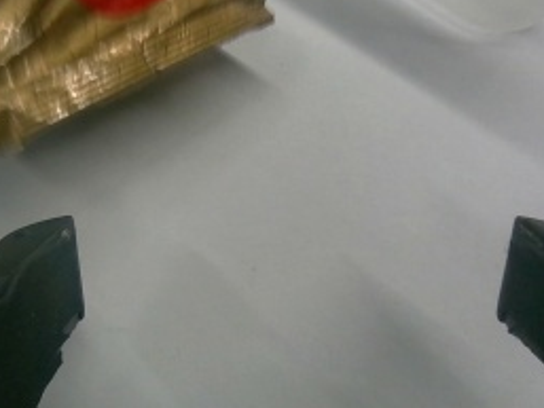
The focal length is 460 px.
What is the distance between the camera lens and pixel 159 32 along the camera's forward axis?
0.378 ft

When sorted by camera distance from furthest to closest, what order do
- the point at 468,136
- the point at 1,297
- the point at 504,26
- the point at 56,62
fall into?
the point at 504,26 → the point at 468,136 → the point at 56,62 → the point at 1,297

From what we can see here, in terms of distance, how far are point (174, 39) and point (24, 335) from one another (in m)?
0.080

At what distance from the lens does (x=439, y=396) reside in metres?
0.119

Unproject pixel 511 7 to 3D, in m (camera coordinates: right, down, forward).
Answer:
(0.095, -0.078, 0.187)

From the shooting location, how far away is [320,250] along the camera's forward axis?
0.432ft

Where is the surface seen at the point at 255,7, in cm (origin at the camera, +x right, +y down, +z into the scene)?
(-0.5, -5.6, 13.2)

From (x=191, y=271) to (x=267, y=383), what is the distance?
3.5cm

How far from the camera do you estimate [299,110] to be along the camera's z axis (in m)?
0.151

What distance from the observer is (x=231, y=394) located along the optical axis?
0.368 feet

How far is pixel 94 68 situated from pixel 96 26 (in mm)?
11

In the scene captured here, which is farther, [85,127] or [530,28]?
[530,28]

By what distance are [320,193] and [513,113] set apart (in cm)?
7.9

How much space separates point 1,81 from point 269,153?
0.075 m

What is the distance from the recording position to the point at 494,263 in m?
0.138

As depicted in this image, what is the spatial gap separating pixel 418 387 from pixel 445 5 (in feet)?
0.469

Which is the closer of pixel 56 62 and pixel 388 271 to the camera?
pixel 56 62

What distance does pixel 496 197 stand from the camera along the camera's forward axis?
148mm

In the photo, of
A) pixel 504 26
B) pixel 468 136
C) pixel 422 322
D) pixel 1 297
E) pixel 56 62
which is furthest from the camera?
pixel 504 26

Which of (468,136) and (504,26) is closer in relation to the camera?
(468,136)

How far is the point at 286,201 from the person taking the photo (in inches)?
5.38

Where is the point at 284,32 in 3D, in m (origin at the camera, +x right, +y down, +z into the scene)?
(0.004, -0.061, 0.165)

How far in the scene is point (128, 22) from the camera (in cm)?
11.3
